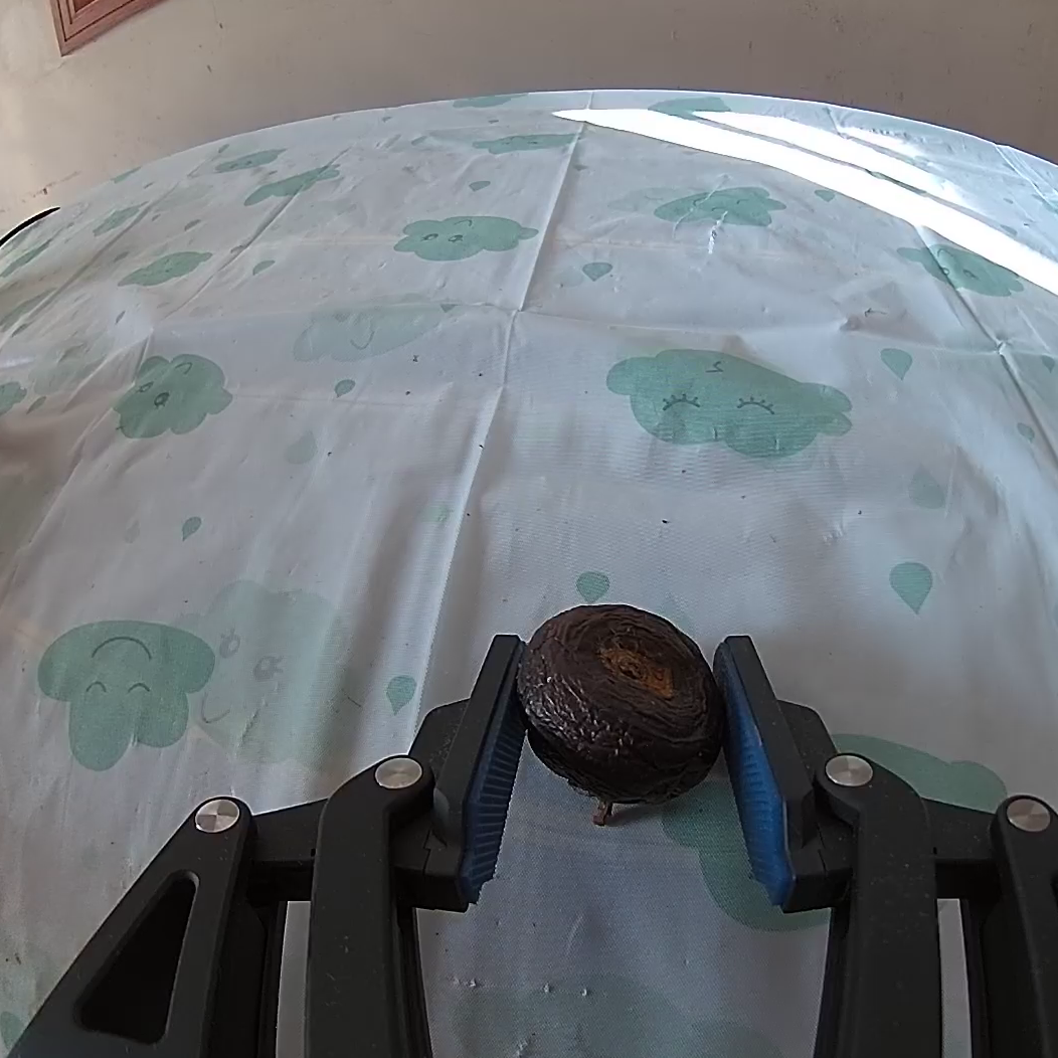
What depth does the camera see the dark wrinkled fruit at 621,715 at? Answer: Roughly 9.4 cm
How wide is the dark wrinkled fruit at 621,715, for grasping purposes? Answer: Roughly 3.4 cm
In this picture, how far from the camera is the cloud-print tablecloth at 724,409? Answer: Roughly 17.6 cm
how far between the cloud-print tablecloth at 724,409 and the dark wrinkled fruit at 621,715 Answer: Roughly 10.6 cm
